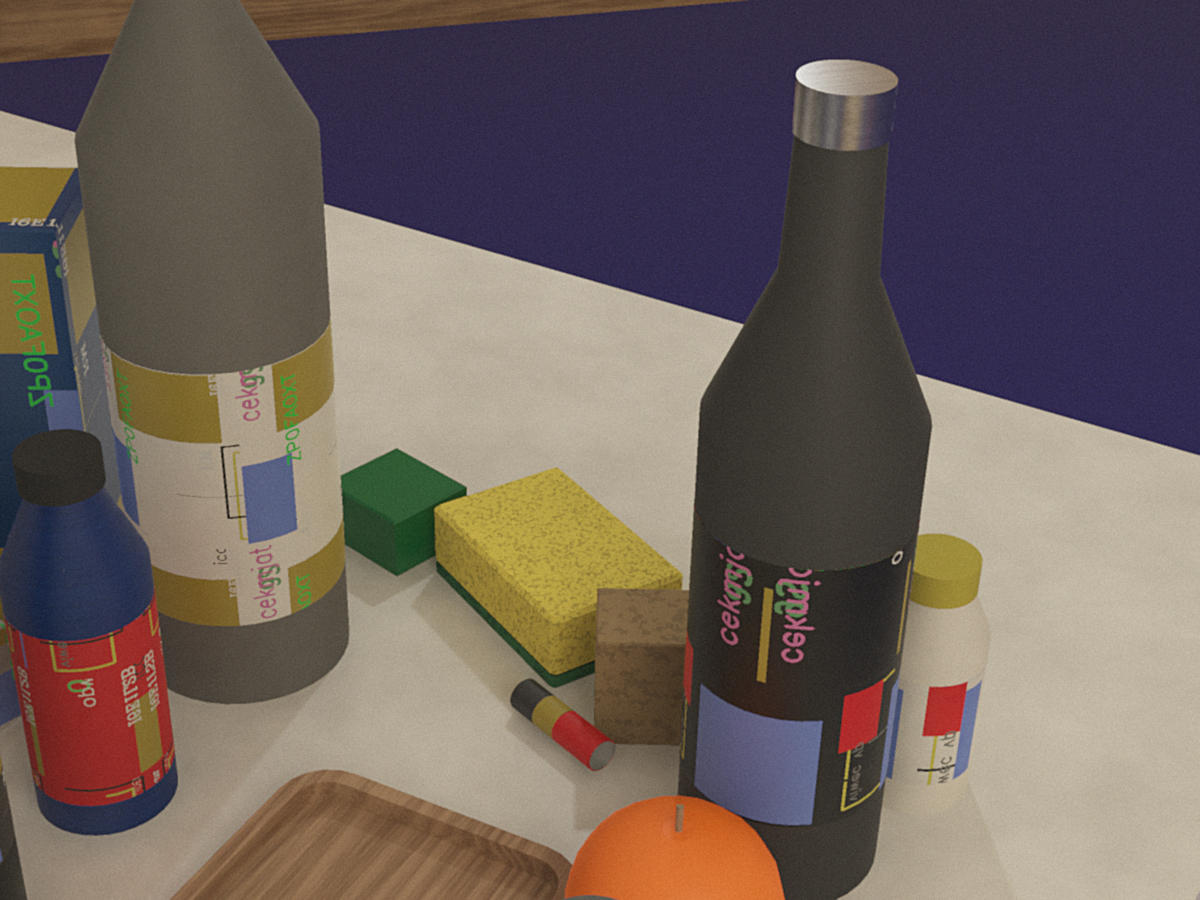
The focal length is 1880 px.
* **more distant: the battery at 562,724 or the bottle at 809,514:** battery
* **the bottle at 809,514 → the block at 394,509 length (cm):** 29.8
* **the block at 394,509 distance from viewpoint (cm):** 84.3
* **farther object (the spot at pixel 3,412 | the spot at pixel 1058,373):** spot at pixel 1058,373
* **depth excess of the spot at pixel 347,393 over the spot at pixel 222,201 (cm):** 33.4
